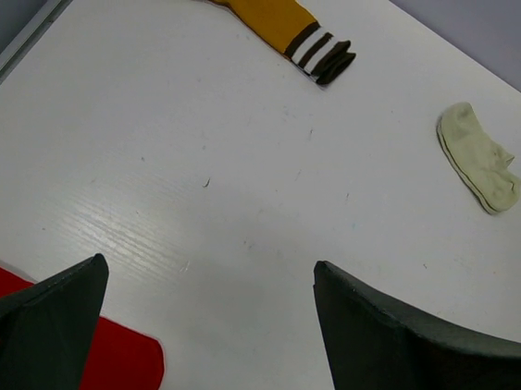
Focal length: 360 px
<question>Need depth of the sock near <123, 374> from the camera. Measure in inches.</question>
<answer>about 12.4 inches</answer>
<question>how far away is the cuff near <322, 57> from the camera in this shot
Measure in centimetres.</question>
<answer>about 44.3 centimetres</answer>
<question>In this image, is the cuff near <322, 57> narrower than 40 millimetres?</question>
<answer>no</answer>
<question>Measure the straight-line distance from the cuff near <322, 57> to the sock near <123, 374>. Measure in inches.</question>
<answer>about 16.4 inches</answer>
